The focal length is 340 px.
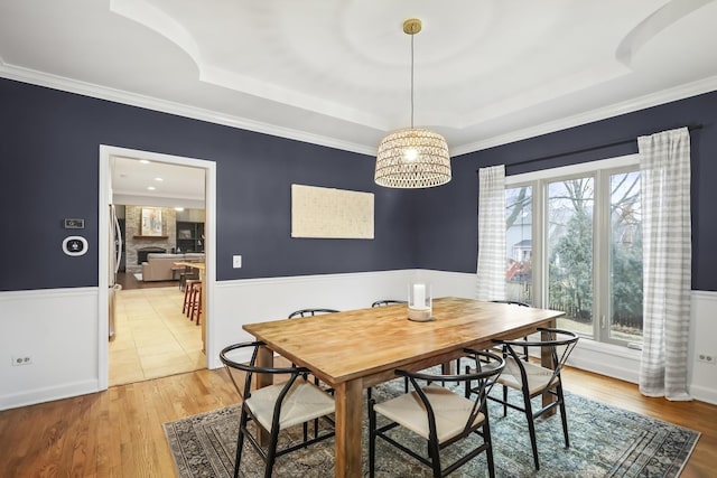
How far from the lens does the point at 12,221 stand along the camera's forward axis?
266cm

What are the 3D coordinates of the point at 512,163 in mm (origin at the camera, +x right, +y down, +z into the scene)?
(1848, -901, 4129)

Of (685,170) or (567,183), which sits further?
(567,183)

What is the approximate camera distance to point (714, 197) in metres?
2.79

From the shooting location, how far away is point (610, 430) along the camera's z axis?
235cm

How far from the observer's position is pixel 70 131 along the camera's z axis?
2855mm

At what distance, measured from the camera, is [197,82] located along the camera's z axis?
287cm

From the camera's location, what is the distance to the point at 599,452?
2.11 m

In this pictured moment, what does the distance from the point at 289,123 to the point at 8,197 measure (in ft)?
8.05

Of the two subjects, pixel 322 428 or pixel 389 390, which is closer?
pixel 322 428

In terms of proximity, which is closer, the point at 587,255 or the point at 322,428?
the point at 322,428

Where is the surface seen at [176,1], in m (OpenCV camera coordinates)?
(-1.12, -1.47, 2.12)

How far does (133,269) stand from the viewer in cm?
1191

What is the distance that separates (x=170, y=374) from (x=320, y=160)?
2840 mm

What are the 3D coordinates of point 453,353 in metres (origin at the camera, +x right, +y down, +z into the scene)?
(0.53, 0.64, 1.92)

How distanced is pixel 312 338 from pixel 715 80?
369cm

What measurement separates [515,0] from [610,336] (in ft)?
10.3

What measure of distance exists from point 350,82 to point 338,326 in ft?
7.28

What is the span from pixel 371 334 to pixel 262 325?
2.38ft

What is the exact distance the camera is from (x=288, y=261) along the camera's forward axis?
4.05 m

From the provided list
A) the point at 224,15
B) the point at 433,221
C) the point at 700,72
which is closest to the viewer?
the point at 224,15

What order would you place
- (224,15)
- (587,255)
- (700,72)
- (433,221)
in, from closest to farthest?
1. (224,15)
2. (700,72)
3. (587,255)
4. (433,221)

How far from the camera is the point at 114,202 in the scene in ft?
29.4
